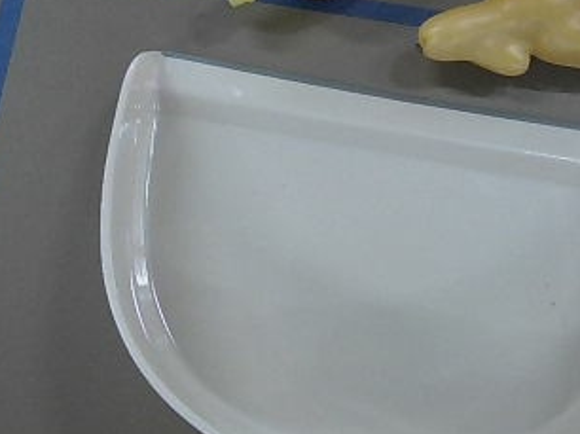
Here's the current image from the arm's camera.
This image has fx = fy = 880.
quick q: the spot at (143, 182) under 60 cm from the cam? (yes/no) yes
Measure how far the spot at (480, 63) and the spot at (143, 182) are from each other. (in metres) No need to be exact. Around 0.15 m.
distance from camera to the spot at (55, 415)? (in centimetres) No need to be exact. Approximately 34 cm.
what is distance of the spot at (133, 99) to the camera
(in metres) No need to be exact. Roughly 0.37 m.
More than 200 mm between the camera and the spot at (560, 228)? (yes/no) yes
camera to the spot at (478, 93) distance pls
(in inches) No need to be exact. I'd estimate 15 in.
